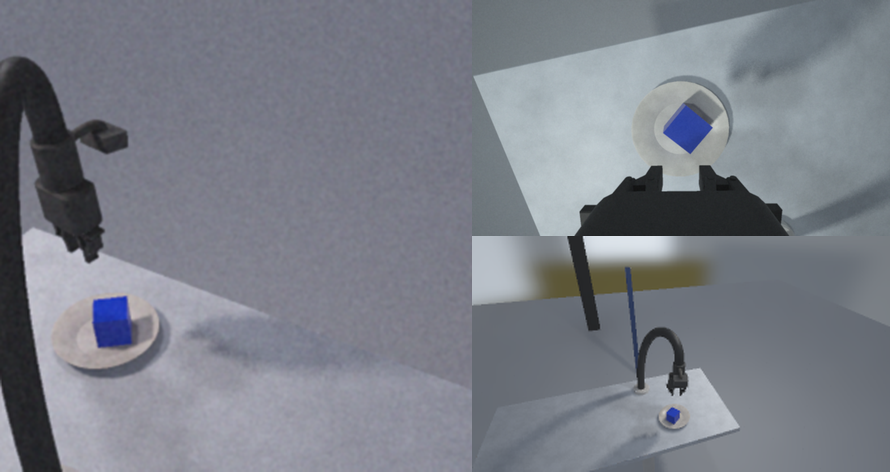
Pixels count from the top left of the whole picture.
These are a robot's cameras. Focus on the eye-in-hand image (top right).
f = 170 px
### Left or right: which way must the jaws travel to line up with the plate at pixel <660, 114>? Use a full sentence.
Horizontally, the plate at pixel <660, 114> is offset from the gripper to the left.

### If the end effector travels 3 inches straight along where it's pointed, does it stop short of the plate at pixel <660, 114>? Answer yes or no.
yes

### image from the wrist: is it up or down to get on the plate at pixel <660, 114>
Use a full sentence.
From the wrist cam's viewpoint, getting the tool on the plate at pixel <660, 114> means going up.

